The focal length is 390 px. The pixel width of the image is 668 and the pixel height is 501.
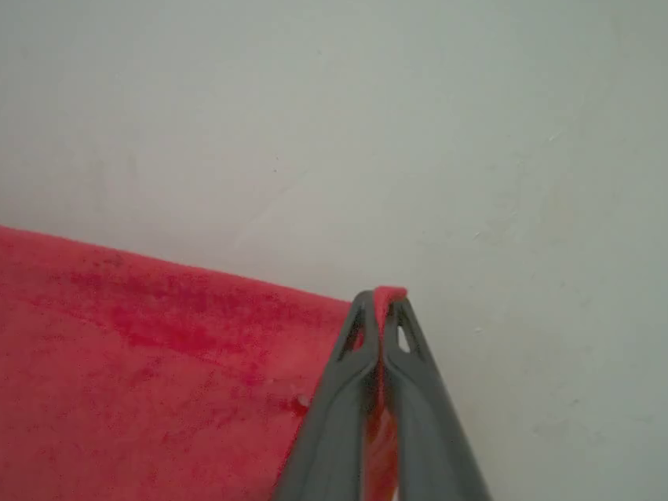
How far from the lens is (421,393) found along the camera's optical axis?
68mm

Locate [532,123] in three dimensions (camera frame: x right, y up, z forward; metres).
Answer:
(0.091, 0.058, 0.168)

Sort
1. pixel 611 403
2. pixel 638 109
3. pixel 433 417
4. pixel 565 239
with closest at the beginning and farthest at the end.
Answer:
pixel 433 417 → pixel 638 109 → pixel 565 239 → pixel 611 403

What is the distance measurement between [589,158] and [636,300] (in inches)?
3.73

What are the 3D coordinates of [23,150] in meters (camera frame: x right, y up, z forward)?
(-0.142, 0.046, 0.191)

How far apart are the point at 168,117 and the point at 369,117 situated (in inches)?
3.49

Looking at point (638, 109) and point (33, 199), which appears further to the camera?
point (33, 199)

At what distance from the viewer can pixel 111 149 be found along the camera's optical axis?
0.188m

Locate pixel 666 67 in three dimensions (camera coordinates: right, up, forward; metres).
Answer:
(0.148, 0.083, 0.153)

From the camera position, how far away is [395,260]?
0.202 metres

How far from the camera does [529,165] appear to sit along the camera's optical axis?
176 mm

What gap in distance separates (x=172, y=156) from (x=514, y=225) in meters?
0.168

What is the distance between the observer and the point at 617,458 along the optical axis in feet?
0.855

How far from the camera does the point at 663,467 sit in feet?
0.861

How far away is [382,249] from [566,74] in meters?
0.116

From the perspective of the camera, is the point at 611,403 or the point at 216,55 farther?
the point at 611,403

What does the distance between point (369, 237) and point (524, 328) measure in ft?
0.356

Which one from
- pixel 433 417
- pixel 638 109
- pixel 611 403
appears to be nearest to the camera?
pixel 433 417

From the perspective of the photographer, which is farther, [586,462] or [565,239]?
[586,462]

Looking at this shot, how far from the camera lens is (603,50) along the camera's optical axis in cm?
15.3

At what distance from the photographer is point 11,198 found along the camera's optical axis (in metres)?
0.202

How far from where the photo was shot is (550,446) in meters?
0.257

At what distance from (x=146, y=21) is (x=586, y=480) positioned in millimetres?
398
